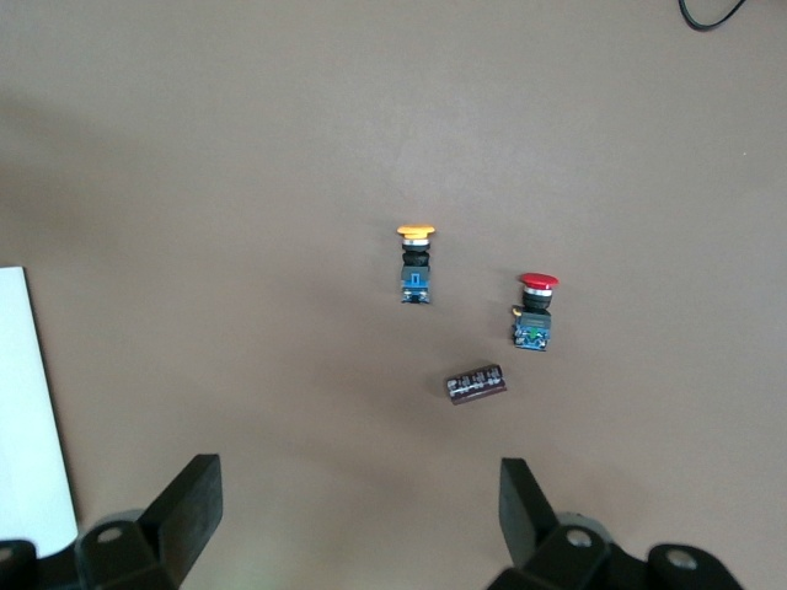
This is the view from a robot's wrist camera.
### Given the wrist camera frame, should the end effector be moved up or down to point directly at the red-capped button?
up

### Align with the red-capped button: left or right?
right

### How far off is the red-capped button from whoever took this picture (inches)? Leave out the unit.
19.5

